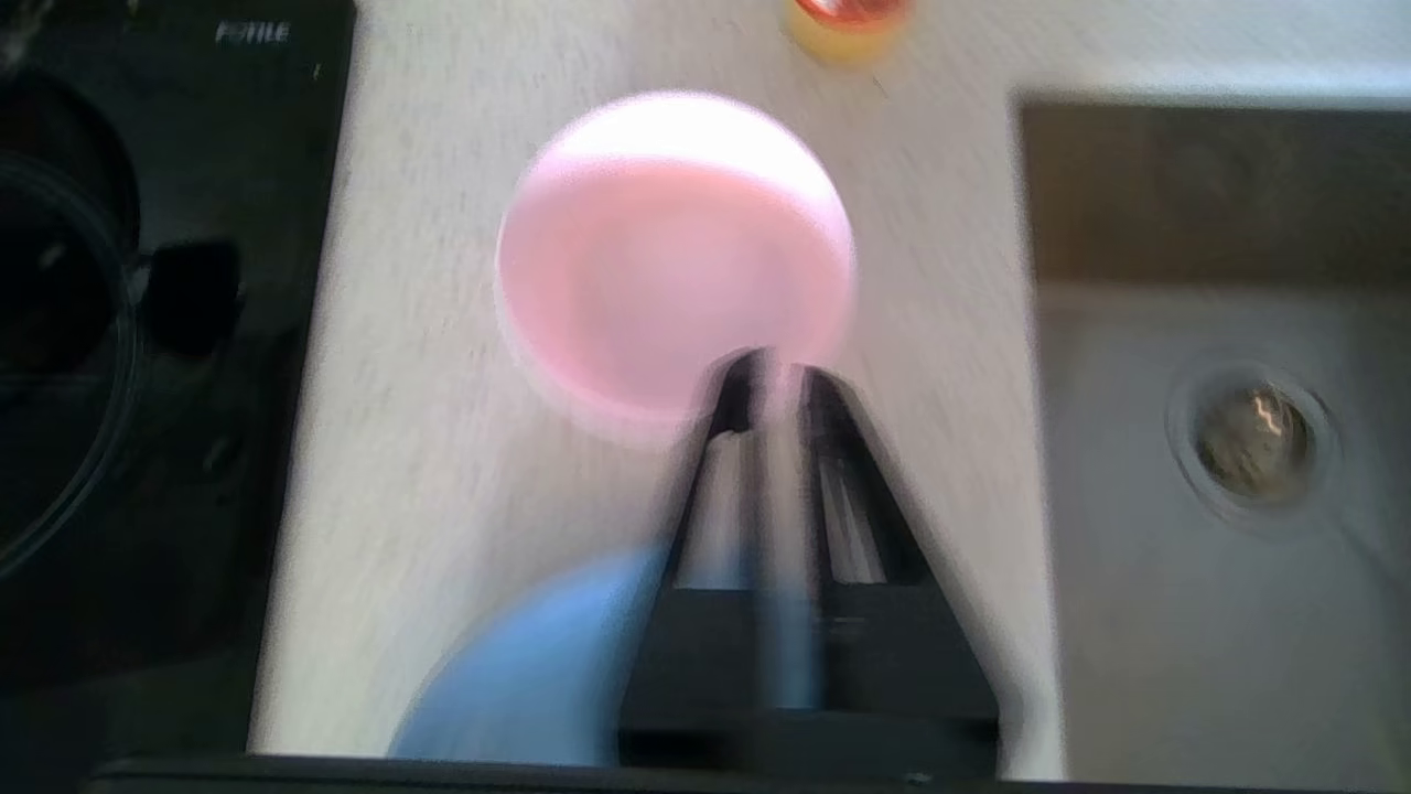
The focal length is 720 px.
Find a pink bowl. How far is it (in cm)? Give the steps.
Location: (674, 257)
Edge pixels: (499, 299), (846, 218)
Size in pixels = √((846 − 499)² + (299 − 218)²) = 356 px
Physical size ≈ 13.0 cm
Depth = focal length × physical size / size in pixels = 720 × 13.0 / 356 = 26.3 cm
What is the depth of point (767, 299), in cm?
27.3
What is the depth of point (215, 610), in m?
0.247
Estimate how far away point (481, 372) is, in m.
0.273
